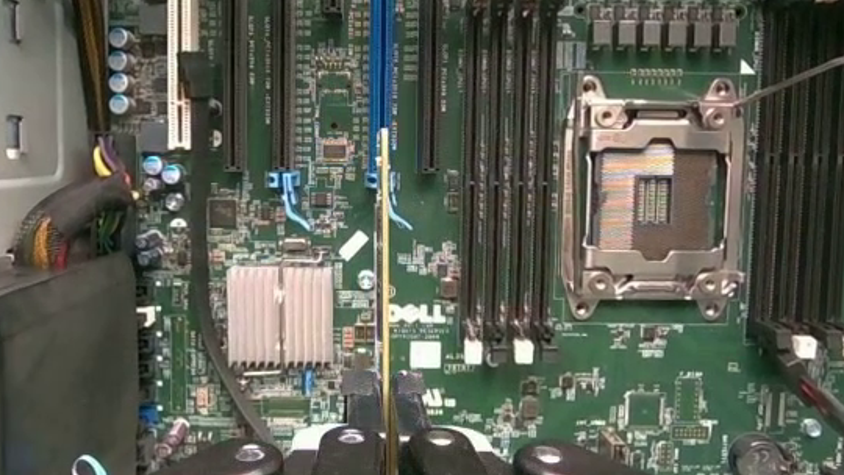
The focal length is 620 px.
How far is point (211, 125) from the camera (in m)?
0.263
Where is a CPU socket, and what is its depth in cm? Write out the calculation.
Pixel: (652, 166)
Endpoints: (651, 298), (654, 100)
Size in the image = sqrt((654 - 651)^2 + (298 - 100)^2) = 198 px
Real size: about 8.4 cm
Depth = focal length * real size / size in the image = 620 * 8.4 / 198 = 26.3 cm
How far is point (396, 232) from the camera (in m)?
0.265
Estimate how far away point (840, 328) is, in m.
0.254
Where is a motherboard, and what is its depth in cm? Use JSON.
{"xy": [618, 236], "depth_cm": 26.1}
